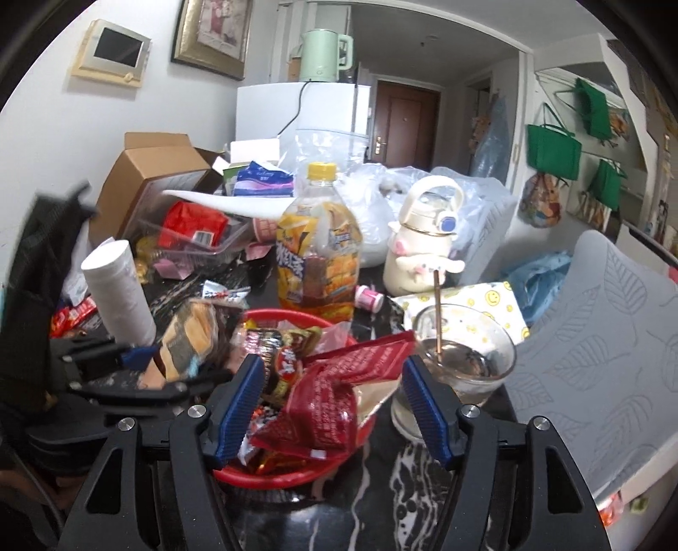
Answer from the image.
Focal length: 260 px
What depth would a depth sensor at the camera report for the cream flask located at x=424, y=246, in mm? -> I'd estimate 339 millimeters.
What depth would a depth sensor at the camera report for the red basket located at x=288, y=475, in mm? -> I'd estimate 130 millimeters.
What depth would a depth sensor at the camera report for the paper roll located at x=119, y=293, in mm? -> I'd estimate 215 millimeters.
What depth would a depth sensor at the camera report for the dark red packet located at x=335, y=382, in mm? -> I'd estimate 141 millimeters.
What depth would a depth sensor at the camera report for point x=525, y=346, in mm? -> I'd estimate 428 millimeters.
